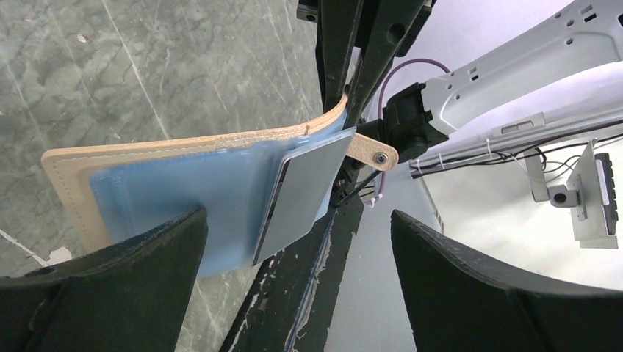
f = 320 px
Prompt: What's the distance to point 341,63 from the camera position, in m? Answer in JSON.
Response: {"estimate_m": 0.164}

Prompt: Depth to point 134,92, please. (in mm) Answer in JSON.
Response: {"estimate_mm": 234}

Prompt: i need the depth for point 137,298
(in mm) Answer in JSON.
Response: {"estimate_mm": 90}

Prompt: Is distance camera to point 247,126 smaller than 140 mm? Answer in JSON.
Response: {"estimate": false}

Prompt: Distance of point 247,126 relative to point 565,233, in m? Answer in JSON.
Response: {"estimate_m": 1.224}

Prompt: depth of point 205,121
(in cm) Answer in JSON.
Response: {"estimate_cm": 28.4}

